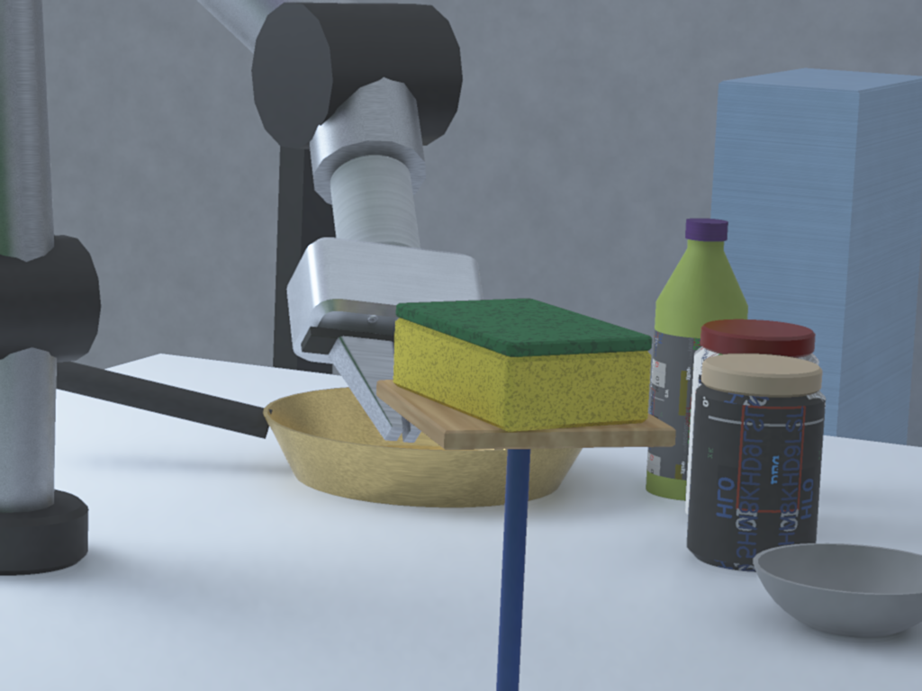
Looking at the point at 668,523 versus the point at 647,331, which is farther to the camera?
the point at 647,331

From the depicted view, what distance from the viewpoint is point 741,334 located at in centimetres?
183.5

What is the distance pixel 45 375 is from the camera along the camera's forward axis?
65.88 inches

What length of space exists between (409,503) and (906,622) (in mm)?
422

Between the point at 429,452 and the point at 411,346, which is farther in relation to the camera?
the point at 429,452

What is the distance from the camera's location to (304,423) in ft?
6.666

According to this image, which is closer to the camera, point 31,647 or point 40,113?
point 31,647

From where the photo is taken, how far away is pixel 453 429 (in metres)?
1.102

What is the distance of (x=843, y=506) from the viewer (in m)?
1.954

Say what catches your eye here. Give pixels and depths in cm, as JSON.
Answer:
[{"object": "jar", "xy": [754, 458], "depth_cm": 173.4}, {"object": "bowl", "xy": [845, 576], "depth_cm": 168.0}]

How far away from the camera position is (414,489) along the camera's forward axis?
6.177ft

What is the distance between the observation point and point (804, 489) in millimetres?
1748

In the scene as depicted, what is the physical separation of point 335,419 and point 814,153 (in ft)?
6.065

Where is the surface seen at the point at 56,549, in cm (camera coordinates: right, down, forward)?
(-24.6, 12.4, 167.1)

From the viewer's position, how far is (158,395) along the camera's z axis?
1975mm

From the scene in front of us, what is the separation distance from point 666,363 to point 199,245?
10.043 feet

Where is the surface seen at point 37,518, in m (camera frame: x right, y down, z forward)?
(-0.257, 0.105, 1.663)

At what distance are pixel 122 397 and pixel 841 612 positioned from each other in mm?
619
